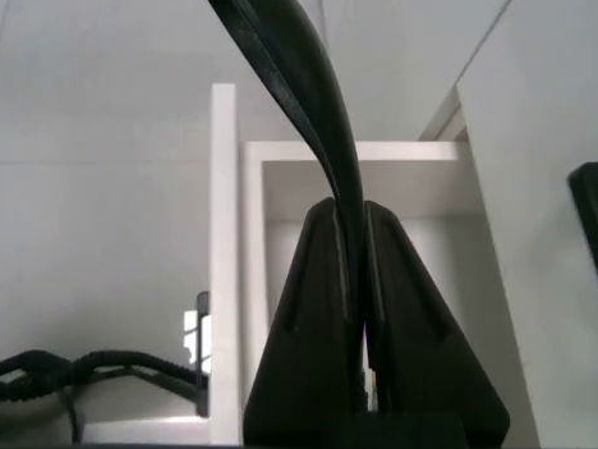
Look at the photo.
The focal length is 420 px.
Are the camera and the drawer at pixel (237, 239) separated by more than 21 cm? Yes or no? Yes.
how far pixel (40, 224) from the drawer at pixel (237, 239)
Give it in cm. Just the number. 71.6
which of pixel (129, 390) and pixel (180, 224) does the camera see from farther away pixel (180, 224)
